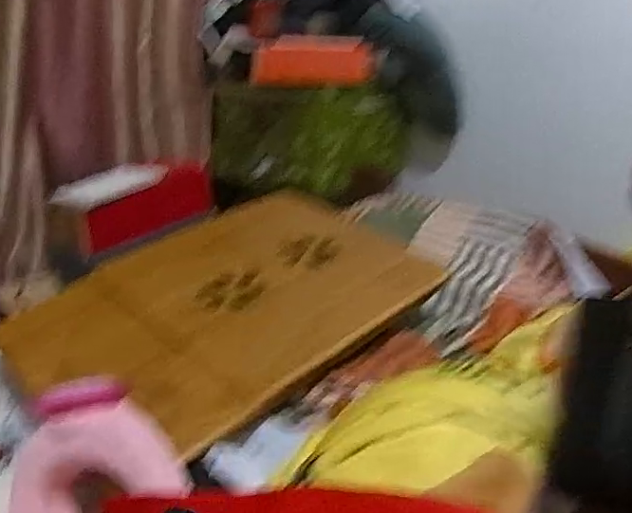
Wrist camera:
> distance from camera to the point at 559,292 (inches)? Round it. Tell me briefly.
The distance from the camera to the point at 559,292 is 37 inches.
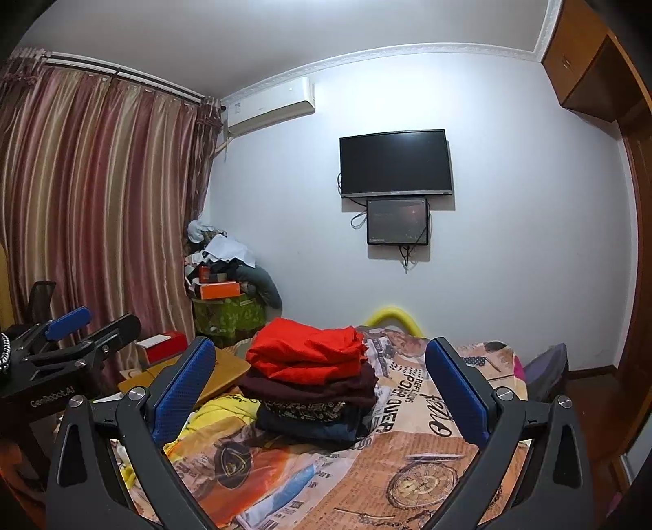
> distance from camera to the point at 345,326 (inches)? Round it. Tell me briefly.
The distance from the camera to the point at 345,326 is 68 inches.
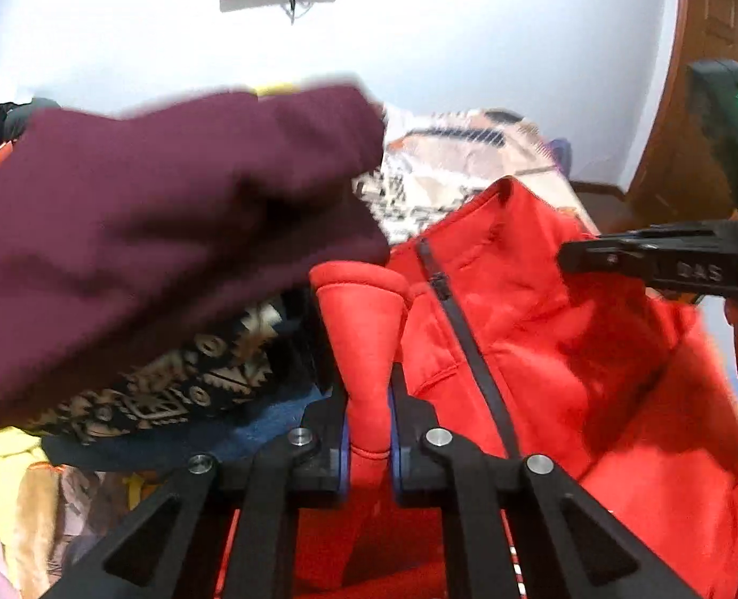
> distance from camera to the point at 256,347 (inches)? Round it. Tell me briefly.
The distance from the camera to the point at 256,347 is 5 inches.
